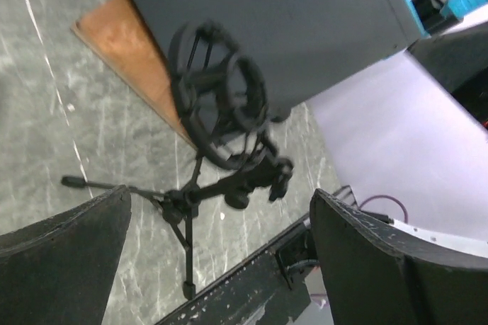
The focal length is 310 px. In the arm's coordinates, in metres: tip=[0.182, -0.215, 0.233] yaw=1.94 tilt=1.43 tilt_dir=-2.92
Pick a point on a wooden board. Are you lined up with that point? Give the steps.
Wooden board: at (111, 29)
Spot straight below the gripper: (58, 249)
Offset right in the image ≈ -0.014 m, ignoring height (the point only appears right of the landing spot because of the viewpoint)
Offset up in the image ≈ 0.268 m
Image right, in the arm's axes = (cos(yaw), sin(yaw)) = (cos(1.94), sin(1.94)) = (-0.361, 0.933)
Image up, in the arm's axes = (-sin(yaw), cos(yaw)) = (-0.933, -0.361)
Move = offset right × image right + offset up × image up = -0.014 × (-0.361, 0.933) + 0.268 × (-0.933, -0.361) = (-0.245, -0.110) m
Target = tip + move = (0.182, -0.215) + (-0.245, -0.110) = (-0.063, -0.325) m
Distance to move = √((-0.245)² + (-0.110)²) = 0.269 m
Lined up (within 0.02 m)? 0.269 ≥ 0.02, so no
